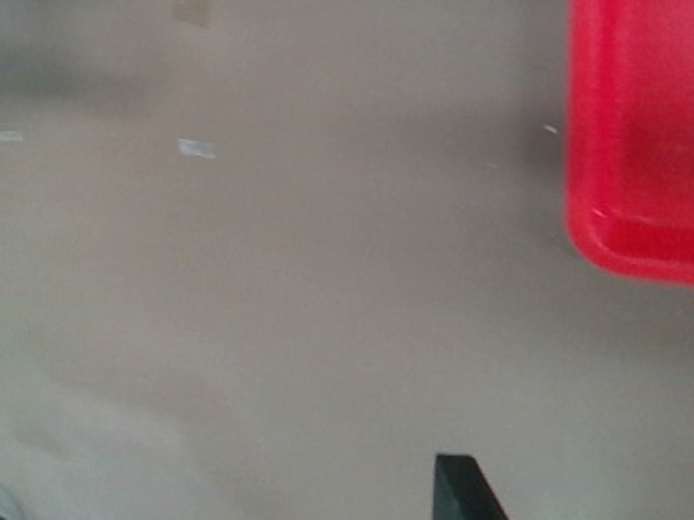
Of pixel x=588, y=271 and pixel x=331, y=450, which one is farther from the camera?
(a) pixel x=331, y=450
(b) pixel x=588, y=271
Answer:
(a)
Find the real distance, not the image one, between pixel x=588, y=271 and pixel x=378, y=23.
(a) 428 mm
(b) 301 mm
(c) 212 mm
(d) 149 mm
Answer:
(c)
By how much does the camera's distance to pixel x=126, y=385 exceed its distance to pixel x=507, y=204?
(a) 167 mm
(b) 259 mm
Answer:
(b)
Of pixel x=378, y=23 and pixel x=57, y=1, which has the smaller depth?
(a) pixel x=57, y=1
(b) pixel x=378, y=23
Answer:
(b)
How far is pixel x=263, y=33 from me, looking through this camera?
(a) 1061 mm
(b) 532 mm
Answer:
(b)
